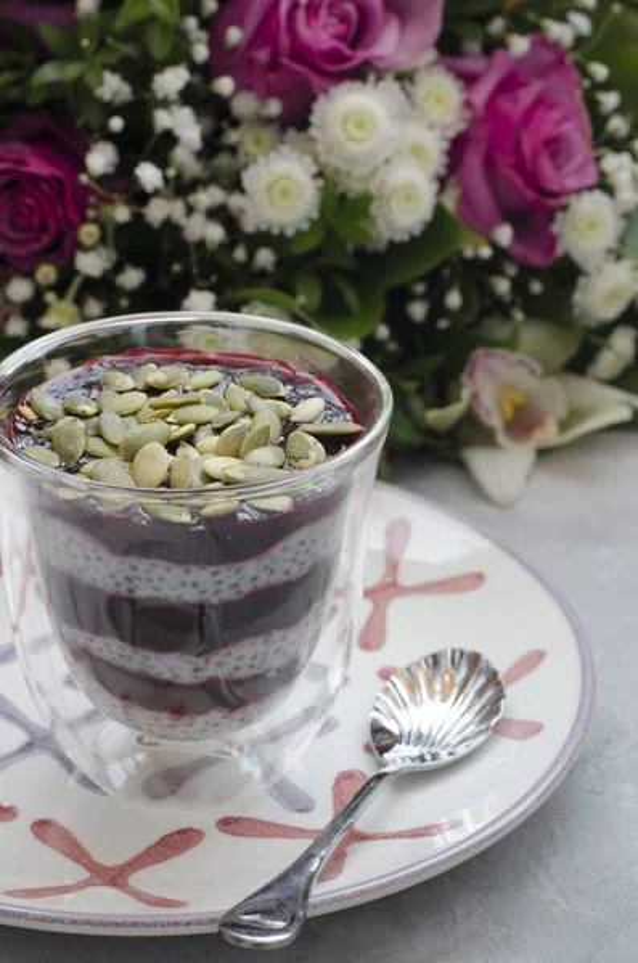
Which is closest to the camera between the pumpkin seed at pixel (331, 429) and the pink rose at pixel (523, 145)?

The pumpkin seed

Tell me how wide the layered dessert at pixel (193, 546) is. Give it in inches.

3.1 inches

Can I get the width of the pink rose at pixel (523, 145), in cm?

4.0 centimetres

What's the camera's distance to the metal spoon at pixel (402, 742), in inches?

17.5 inches

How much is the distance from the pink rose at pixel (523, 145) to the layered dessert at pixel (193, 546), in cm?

23.2 centimetres

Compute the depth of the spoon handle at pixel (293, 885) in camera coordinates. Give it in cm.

39.4 centimetres

